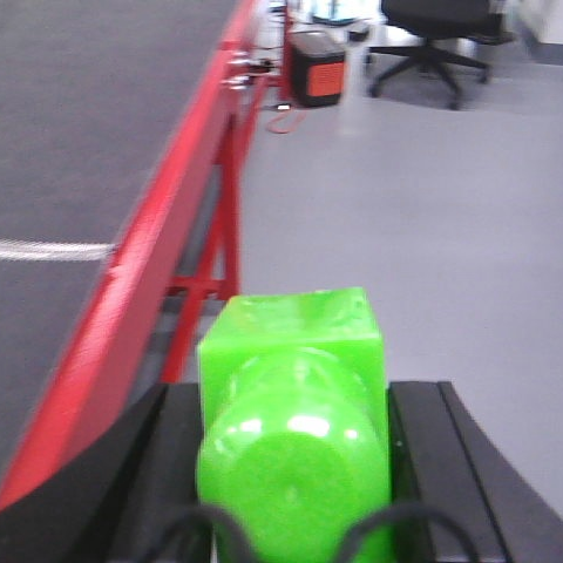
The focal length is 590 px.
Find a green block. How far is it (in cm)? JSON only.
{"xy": [294, 454], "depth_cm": 8.4}
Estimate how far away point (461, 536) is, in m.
0.073
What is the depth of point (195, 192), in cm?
82.6
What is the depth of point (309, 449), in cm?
8.4
